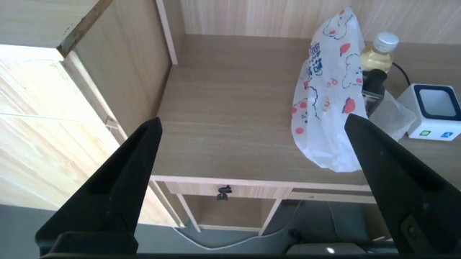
Query: To get the bottle to the horizontal middle of the wrist-camera image, which way does it need to be moved sideways?
A. left B. right
Result: A. left
Query: In the image, to move the bag at 328,98 to the bottle, is the direction down or up?
A. down B. up
Result: B. up
Query: Does the bottle have a width above 30 mm?
A. Yes B. No
Result: A. Yes
Query: which way would the bag at 328,98 have to go, left or right, to be in the middle of the frame horizontally?
A. left B. right
Result: A. left
